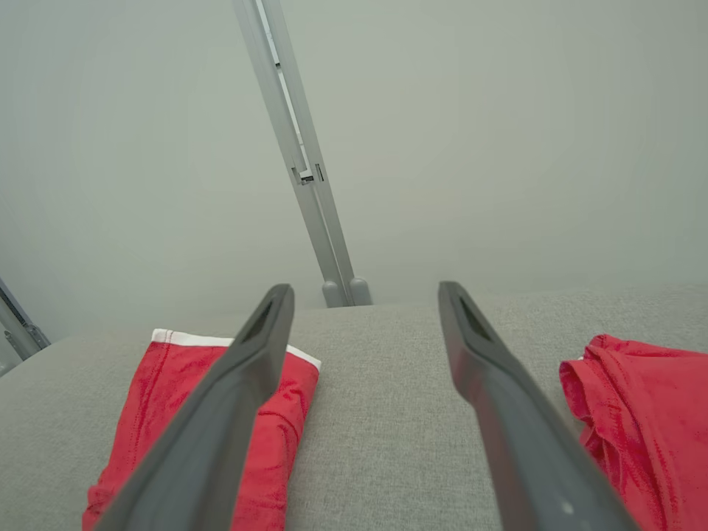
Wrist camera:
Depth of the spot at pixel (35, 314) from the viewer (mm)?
That's 1124 mm.
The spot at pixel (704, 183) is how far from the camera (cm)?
I'd estimate 58.5 cm.
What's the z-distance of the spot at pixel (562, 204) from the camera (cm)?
65.3 cm or so.
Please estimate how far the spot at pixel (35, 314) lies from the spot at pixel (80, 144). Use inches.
About 26.2 in, straight-line.
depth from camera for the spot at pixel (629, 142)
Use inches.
The camera is 22.9 in from the spot at pixel (629, 142).
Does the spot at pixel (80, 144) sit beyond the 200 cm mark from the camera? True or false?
false
